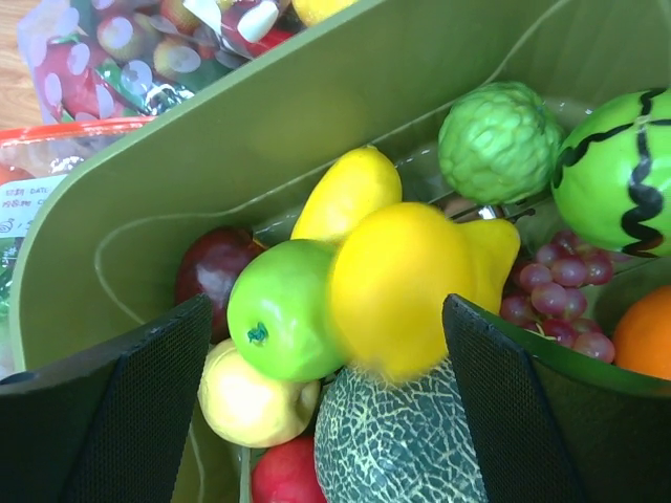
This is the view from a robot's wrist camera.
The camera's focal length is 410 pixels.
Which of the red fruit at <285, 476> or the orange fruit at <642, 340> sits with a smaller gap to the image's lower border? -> the red fruit
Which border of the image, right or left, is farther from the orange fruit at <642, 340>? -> left
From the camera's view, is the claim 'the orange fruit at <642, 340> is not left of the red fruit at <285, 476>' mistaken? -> no
